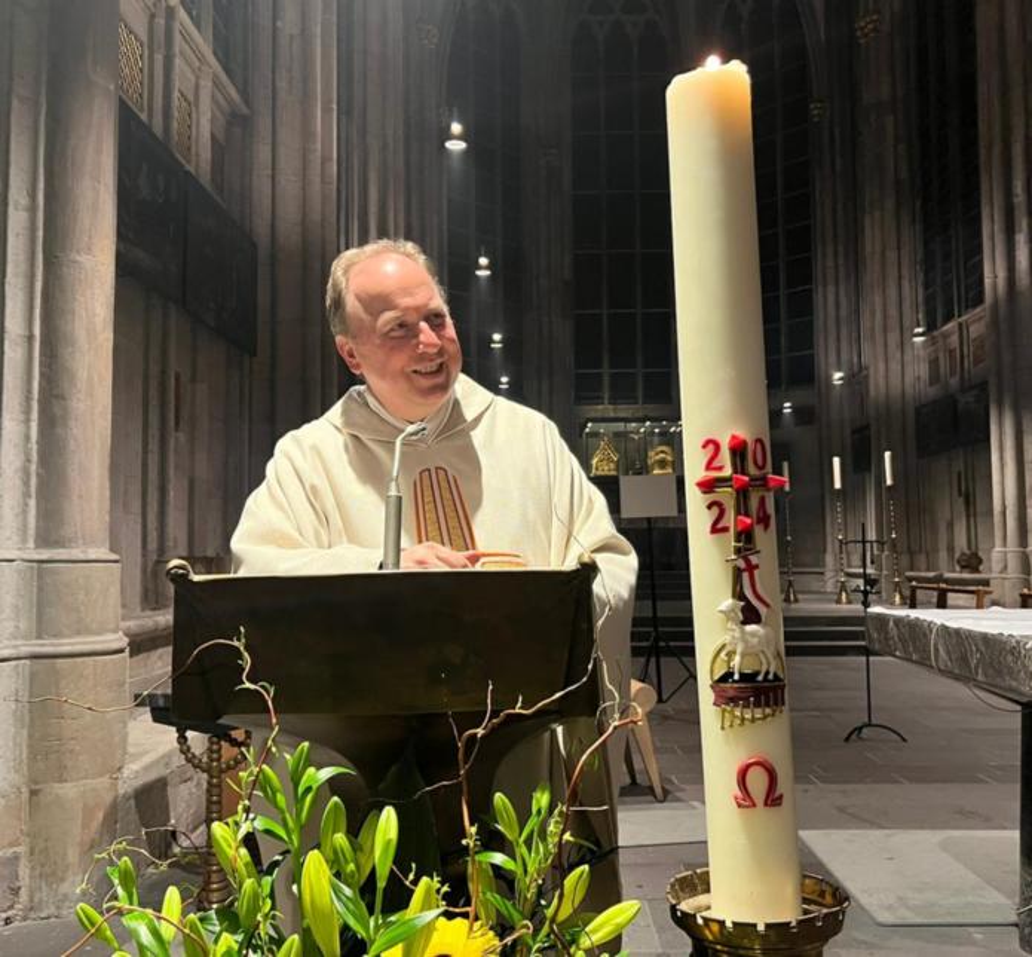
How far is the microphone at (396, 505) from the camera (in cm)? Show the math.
Edge pixels: (412, 423), (384, 571)
True size parallel to the image plane ≈ 18.0 cm
Size in pixels = √((412 − 384)² + (571 − 423)²) = 151 px
Focal length ≈ 1000 px
Distance = focal length × true size ÷ size in pixels = 1000 × 18.0 ÷ 151 = 119.2 cm
